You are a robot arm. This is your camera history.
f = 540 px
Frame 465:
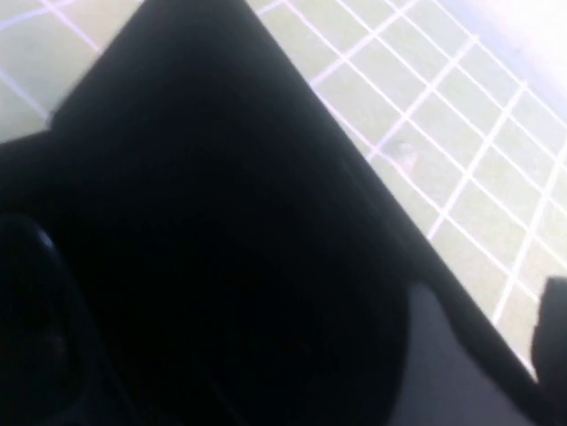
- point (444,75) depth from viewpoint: 37.3 centimetres
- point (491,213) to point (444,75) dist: 11.3 centimetres
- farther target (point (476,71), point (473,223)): point (476,71)
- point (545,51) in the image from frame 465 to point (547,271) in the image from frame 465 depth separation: 11.2 centimetres
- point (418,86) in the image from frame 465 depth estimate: 35.0 centimetres
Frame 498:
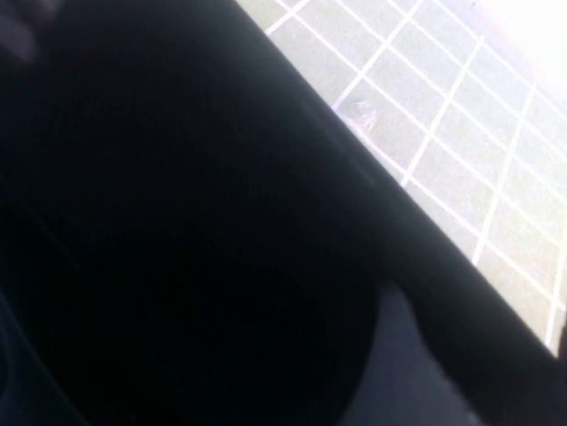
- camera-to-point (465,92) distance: 34.4 centimetres
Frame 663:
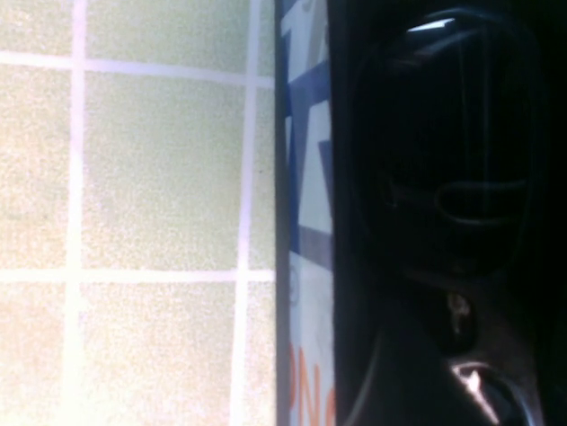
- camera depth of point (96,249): 12.8 centimetres
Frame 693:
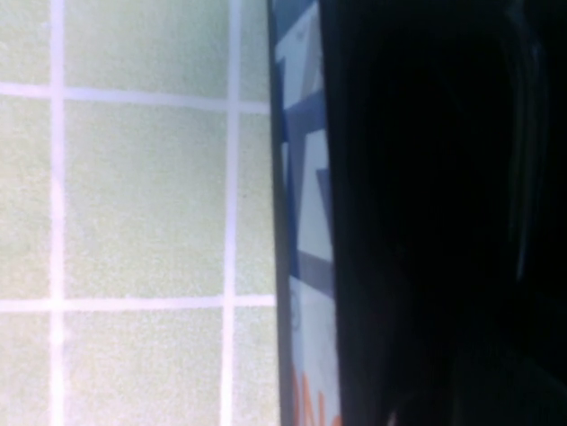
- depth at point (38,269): 12.5 centimetres
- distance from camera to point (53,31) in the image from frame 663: 12.4 centimetres
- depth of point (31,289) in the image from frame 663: 12.5 centimetres
